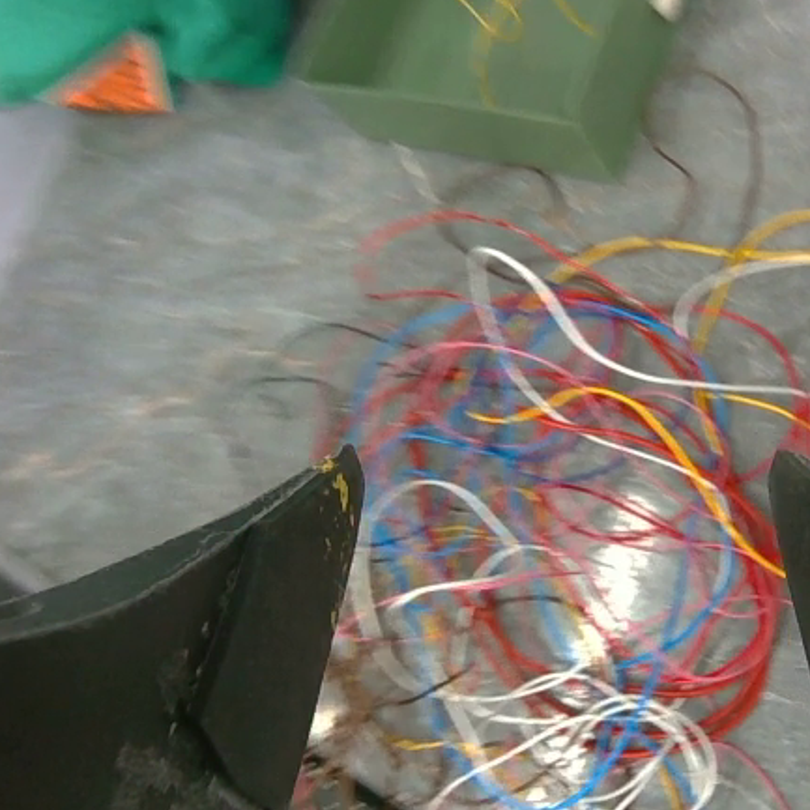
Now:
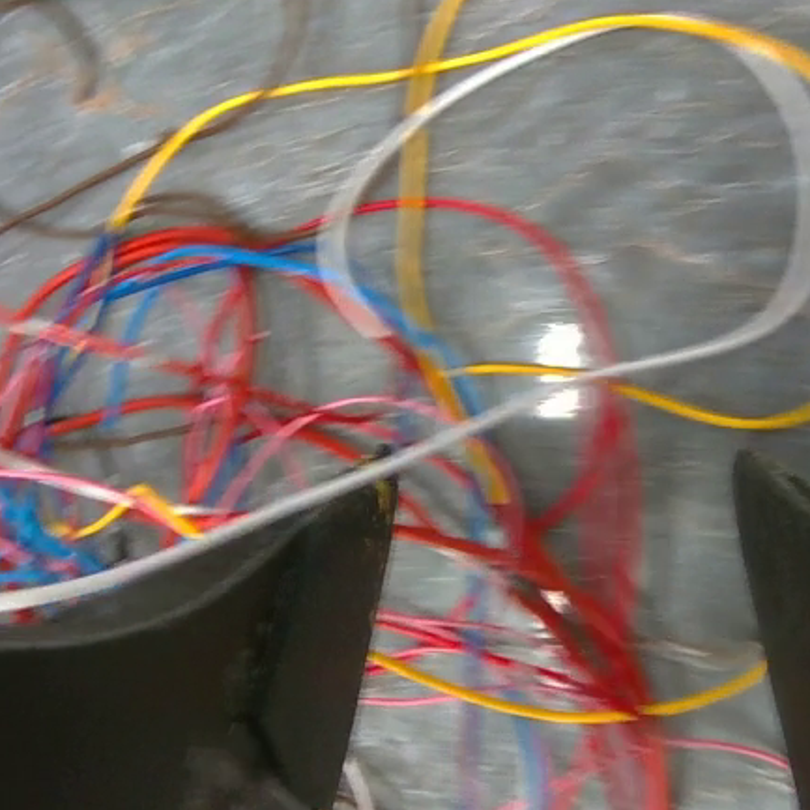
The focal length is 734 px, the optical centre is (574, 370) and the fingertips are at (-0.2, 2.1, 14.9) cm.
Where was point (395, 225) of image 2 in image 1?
[699, 320]
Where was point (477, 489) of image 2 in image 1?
[708, 452]
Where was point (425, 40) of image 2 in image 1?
[744, 241]
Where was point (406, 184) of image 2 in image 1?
[711, 302]
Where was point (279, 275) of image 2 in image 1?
[633, 326]
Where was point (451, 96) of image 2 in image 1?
[750, 269]
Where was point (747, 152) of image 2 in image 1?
out of view
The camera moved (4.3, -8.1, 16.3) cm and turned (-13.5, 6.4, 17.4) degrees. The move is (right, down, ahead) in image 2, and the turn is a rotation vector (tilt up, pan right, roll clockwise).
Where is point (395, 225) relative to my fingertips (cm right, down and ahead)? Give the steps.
Match in image 1: (699, 320)
Lens distortion: small
With the camera's turn undone = (699, 320) rotated by (13.5, -6.4, -17.4) degrees = (573, 120)
Disparity in x = 573 - 395 = 178 px
Pixels from centre = 573 - 574 = -1 px
Depth = (focal length * move right - pixels from centre * move ahead) / disparity = (734 * 4.3 - (-1) * 16.3) / 178 = (3156.2 - (-16.3)) / 178 = 3172.5 / 178 = 17.8 cm
Right of the camera = (x - centre x) * depth / focal length = (395 - 574) * 17.8 / 734 = -4.3 cm
Down from the camera = (y - centre y) * depth / focal length = (225 - 370) * 17.8 / 734 = -3.5 cm
Offset = (right, down, depth) - fingertips = (-4.3, -3.5, 17.8) - (-0.2, 2.1, 14.9) = (-4.1, -5.6, 2.9) cm
Between the fingers? no
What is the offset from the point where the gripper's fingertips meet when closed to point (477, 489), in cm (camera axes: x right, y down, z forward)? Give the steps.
Match in image 1: (708, 452)
Lens distortion: small
With the camera's turn undone = (708, 452) rotated by (13.5, -6.4, -17.4) degrees = (618, 249)
Disparity in y = 249 - 489 = -240 px
Pixels from centre = 249 - 370 = -121 px
Depth = (focal length * move down - pixels from centre * move ahead) / disparity = (734 * (-8.1) - (-121) * 16.3) / (-240) = (-5945.4 - (-1972.3)) / (-240) = -3973.1 / (-240) = 16.6 cm
Right of the camera = (x - centre x) * depth / focal length = (477 - 574) * 16.6 / 734 = -2.2 cm
Down from the camera = (y - centre y) * depth / focal length = (489 - 370) * 16.6 / 734 = 2.7 cm
Offset = (right, down, depth) - fingertips = (-2.2, 2.7, 16.6) - (-0.2, 2.1, 14.9) = (-2.0, 0.6, 1.7) cm
Between the fingers? maybe
